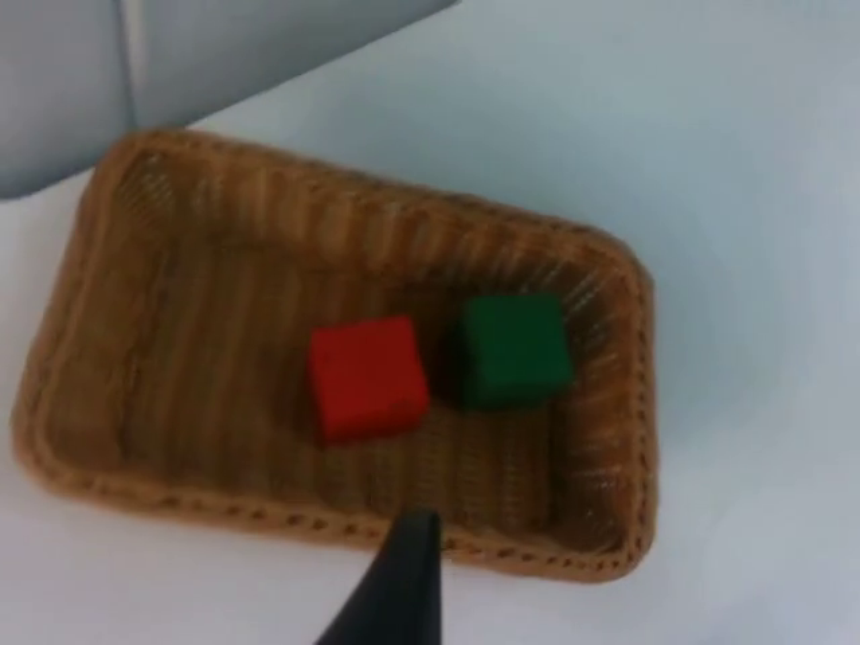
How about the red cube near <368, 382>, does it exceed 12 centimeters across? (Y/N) N
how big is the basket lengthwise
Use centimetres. 29.2 centimeters
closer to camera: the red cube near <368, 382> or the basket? the red cube
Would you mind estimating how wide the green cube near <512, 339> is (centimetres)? 5.4 centimeters
